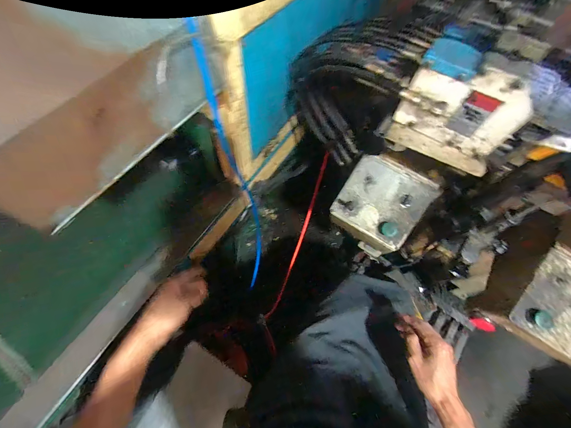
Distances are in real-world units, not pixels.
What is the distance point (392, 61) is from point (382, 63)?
0.76 inches

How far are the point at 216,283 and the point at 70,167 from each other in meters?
0.546

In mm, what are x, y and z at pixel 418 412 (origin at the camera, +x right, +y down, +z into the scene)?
(262, 390, 488)

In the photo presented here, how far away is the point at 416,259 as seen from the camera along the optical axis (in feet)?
3.669

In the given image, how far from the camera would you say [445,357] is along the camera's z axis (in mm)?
418

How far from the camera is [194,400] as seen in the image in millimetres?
576

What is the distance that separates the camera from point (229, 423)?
539mm

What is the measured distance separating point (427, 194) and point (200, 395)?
78.4 centimetres

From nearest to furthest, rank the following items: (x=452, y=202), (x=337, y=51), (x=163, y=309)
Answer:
(x=163, y=309) < (x=337, y=51) < (x=452, y=202)

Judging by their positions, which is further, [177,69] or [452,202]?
[452,202]

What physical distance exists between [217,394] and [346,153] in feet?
2.523

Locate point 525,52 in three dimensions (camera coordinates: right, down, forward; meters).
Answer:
(0.389, -0.261, 0.402)

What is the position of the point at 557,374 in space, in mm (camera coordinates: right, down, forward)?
(1115, 659, 1016)

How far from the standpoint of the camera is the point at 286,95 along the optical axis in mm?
812

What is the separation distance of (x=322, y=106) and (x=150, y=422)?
0.943 meters

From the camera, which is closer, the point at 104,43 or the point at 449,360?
the point at 104,43

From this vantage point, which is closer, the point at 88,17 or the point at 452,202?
the point at 88,17

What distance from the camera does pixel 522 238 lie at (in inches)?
25.83

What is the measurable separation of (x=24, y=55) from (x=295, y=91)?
657 mm

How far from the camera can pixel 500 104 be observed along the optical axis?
42.7 cm

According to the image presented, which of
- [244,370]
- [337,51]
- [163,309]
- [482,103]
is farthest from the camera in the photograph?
[337,51]

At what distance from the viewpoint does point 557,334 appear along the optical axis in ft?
2.041

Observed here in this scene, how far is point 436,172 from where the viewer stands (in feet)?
2.779
